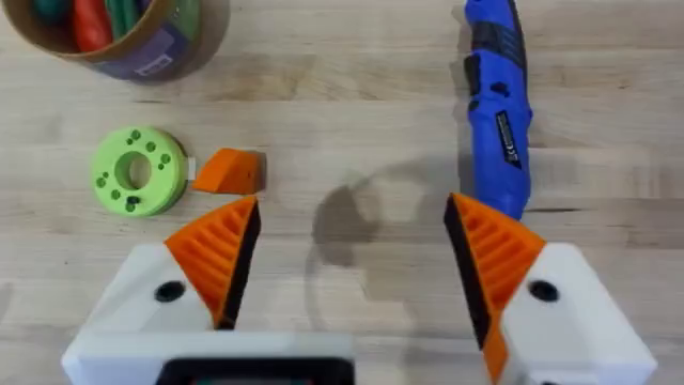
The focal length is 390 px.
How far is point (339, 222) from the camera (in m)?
0.380
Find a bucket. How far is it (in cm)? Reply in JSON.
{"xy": [118, 39], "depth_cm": 32.8}
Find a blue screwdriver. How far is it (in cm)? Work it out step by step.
Position in the image: (499, 107)
Edges: (469, 112), (529, 107)
Size in pixels = sqrt((529 - 469)**2 + (112 - 107)**2) = 60 px
Physical size ~ 5.1 cm
Distance from the camera = focal length * physical size / size in pixels = 390 * 5.1 / 60 = 33.1 cm
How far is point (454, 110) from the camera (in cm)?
37.6
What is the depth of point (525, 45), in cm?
37.5
